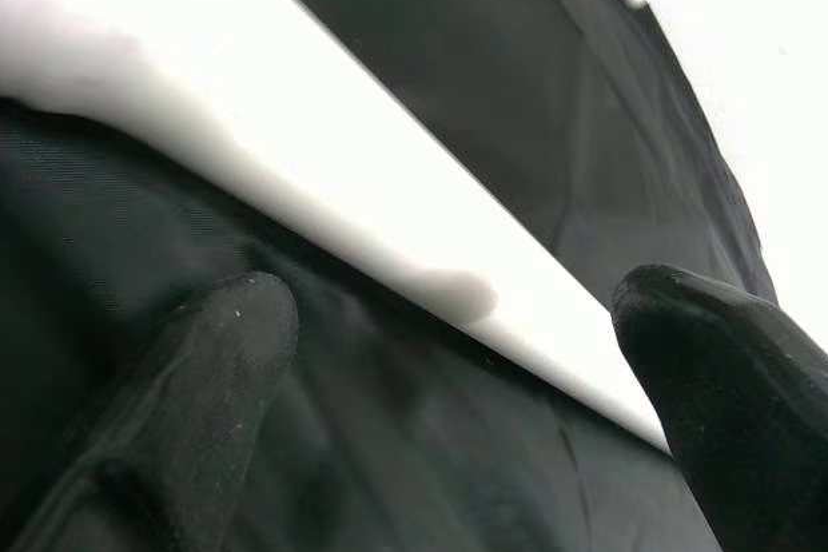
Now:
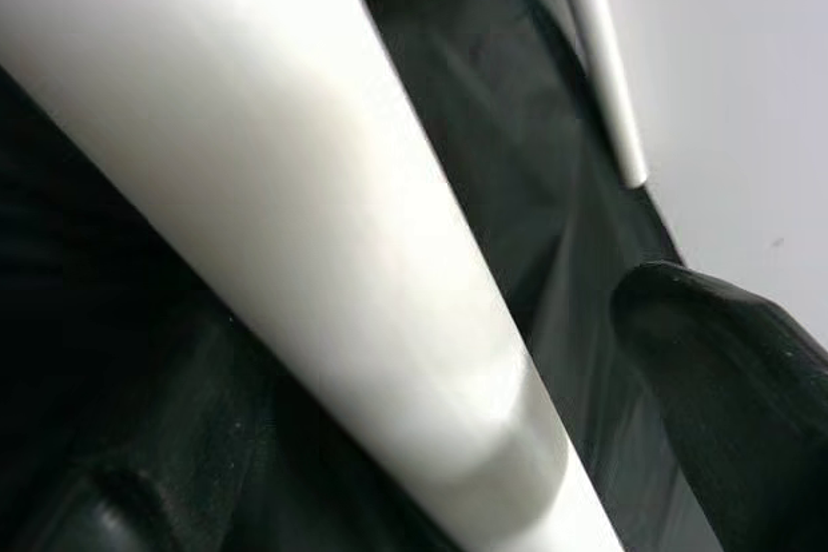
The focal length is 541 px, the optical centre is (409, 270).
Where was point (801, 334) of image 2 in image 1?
on the gripper
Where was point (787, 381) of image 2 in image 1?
on the gripper
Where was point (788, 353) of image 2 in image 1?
on the gripper
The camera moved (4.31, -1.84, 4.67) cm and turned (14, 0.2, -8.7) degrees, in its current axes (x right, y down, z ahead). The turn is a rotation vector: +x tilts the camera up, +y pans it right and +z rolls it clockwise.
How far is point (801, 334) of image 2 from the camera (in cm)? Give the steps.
Match in image 1: it moves with the camera, so can't triangulate
Estimated depth ≈ 6.5 cm
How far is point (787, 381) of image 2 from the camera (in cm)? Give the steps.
Match in image 1: it moves with the camera, so can't triangulate
Estimated depth ≈ 6.0 cm
